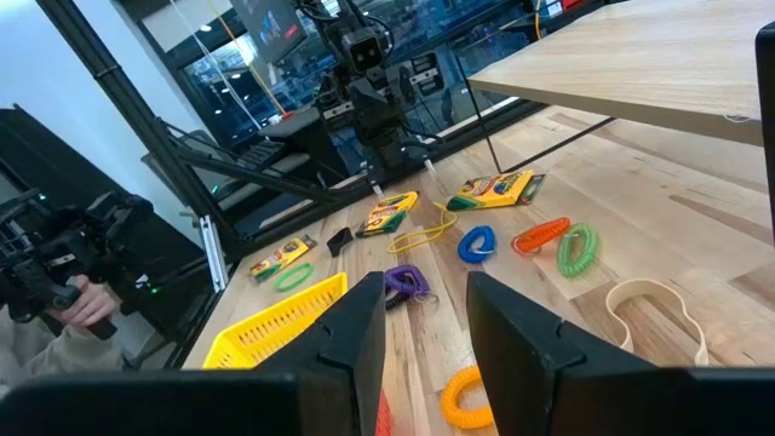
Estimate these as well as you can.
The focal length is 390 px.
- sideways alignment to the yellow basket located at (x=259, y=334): 156 mm to the left.
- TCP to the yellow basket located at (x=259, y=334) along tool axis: 241 mm.
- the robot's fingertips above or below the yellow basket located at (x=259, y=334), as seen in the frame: Above.
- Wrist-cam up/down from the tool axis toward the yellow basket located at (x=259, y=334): Down.
